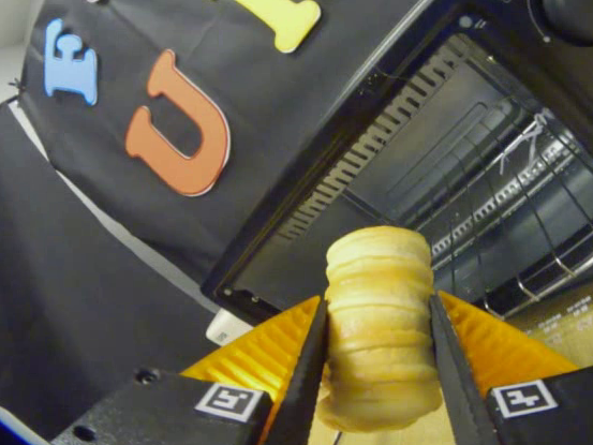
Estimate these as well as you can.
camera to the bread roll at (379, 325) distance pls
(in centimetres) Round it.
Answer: Estimated at 12cm.
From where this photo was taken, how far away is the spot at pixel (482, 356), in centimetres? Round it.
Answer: About 9cm.
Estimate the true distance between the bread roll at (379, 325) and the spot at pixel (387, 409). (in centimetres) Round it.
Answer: I'd say 4cm.
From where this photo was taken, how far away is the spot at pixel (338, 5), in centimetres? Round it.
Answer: About 47cm.
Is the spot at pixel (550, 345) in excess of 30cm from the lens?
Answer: nope
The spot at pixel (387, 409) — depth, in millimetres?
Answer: Its depth is about 101mm.
